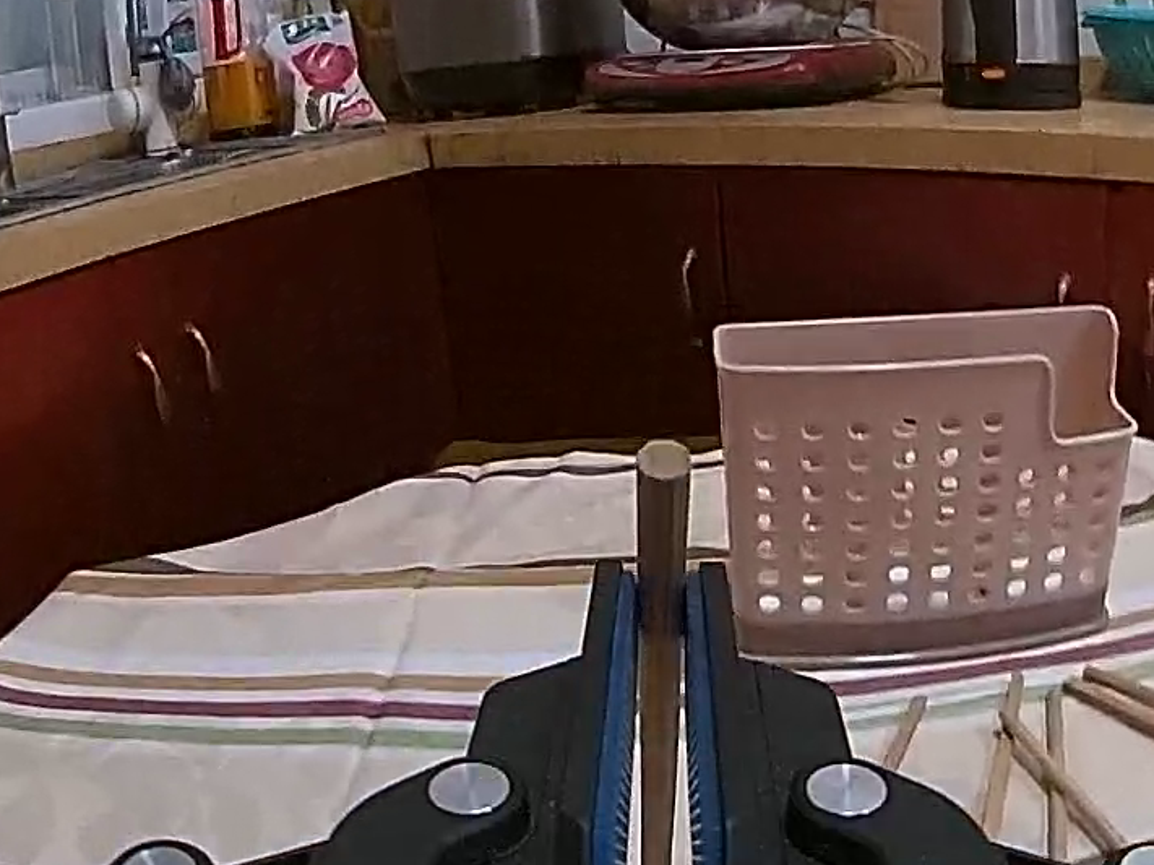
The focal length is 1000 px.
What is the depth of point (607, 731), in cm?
8.7
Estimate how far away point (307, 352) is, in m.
0.950
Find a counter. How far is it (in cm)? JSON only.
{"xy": [208, 731], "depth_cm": 39.9}
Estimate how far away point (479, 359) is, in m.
1.142
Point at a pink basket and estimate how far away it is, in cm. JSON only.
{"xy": [919, 495], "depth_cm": 40.6}
